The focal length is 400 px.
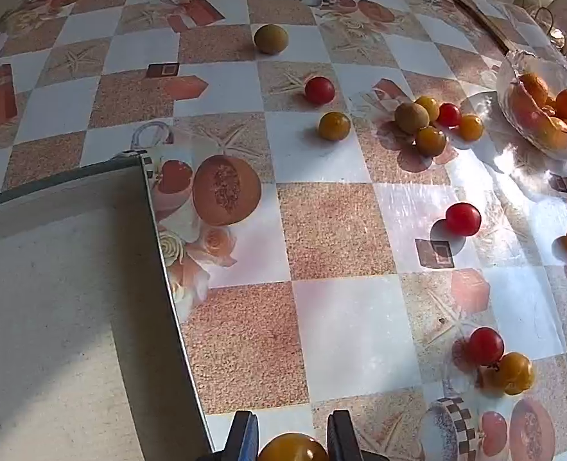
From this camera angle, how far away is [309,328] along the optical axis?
0.671 ft

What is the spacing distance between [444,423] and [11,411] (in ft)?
0.78

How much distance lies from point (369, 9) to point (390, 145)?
222 millimetres

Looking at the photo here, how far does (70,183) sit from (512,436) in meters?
0.30

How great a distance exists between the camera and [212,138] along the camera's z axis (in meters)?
0.26

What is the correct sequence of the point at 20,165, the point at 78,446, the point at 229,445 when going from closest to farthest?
1. the point at 229,445
2. the point at 78,446
3. the point at 20,165

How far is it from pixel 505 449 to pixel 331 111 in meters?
0.24

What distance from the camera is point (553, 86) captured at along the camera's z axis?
0.34 meters

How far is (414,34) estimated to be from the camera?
1.250 ft

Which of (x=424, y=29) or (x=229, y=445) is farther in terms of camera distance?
(x=424, y=29)

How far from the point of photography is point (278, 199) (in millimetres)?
244

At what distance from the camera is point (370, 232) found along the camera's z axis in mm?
240

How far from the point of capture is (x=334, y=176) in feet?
0.85

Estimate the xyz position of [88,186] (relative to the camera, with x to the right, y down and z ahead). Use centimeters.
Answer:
(-10.9, -2.9, 20.4)

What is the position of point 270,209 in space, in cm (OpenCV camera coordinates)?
(-0.8, -1.3, 23.9)

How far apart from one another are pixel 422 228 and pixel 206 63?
21.5cm

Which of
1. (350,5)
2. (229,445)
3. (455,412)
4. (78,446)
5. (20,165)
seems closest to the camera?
(229,445)

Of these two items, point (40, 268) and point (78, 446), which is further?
point (40, 268)

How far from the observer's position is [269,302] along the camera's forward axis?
0.21m

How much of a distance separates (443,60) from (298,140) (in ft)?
0.70

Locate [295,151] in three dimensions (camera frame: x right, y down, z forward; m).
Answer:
(0.008, -0.054, 0.265)

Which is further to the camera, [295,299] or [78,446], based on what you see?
[295,299]

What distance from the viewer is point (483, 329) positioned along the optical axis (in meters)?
0.20
